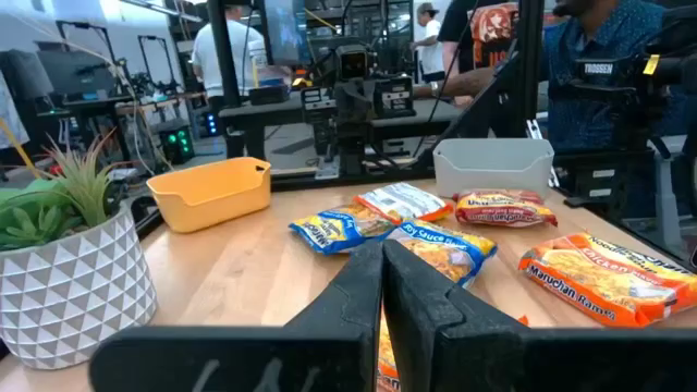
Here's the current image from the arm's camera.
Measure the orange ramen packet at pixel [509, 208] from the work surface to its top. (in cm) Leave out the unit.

3.8

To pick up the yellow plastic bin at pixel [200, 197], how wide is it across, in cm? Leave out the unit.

18.8

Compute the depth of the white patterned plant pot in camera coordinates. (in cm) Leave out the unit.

30.1

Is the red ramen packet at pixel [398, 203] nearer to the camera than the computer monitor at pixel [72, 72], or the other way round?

red ramen packet

